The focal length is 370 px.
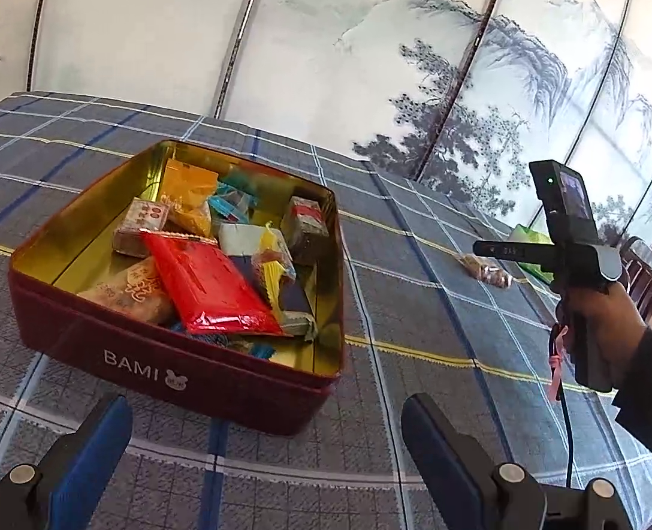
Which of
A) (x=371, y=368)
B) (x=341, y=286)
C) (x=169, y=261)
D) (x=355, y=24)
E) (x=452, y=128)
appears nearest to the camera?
(x=169, y=261)

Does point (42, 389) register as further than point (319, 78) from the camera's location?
No

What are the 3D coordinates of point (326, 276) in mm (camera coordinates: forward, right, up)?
(267, 1, -8)

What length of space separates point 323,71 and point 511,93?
1.611ft

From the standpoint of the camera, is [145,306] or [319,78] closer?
[145,306]

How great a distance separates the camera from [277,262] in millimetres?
208

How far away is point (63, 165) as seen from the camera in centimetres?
31.0

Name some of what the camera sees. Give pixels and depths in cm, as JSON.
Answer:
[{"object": "red packet", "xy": [210, 284], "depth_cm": 19.6}, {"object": "dark red tin", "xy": [174, 368], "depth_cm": 15.1}, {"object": "painted folding screen", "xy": [270, 8], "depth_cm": 63.9}]

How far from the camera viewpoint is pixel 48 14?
52.0 centimetres

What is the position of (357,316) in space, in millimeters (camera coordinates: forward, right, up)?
(292, 25, -40)

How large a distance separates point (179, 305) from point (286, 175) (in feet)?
0.679

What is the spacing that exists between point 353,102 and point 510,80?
0.426m

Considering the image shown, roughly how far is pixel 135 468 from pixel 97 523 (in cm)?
3.3

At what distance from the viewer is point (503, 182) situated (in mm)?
964

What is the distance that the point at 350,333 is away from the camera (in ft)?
0.887

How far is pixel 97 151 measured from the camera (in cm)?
36.0

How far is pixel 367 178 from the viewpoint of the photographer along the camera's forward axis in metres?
0.624

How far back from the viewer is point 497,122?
0.846 metres
